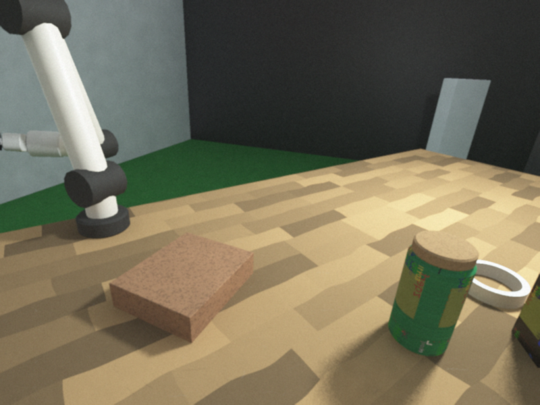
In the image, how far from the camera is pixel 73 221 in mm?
655

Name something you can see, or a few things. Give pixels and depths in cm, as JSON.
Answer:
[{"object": "box", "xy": [183, 284], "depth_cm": 42.0}, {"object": "jar", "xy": [432, 291], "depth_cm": 34.1}]

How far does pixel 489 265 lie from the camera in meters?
0.534

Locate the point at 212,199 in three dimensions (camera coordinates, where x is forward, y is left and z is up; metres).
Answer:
(0.796, 0.148, 0.008)

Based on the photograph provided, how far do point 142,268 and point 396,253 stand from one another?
18.03 inches

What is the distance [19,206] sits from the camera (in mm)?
2118

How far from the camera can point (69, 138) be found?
0.541 meters

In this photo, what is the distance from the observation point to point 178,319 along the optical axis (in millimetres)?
376

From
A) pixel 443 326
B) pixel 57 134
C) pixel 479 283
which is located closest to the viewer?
pixel 443 326

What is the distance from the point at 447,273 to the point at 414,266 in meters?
0.035

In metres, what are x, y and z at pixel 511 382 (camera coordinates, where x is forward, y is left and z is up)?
(0.354, -0.280, -0.208)

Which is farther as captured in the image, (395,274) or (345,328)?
(395,274)

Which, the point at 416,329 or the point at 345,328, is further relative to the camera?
the point at 345,328

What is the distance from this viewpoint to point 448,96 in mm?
2259

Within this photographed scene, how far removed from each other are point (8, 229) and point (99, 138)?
1.613 meters

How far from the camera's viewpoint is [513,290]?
19.97 inches

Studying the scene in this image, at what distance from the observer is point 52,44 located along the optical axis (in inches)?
19.92

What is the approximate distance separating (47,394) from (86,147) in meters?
0.394
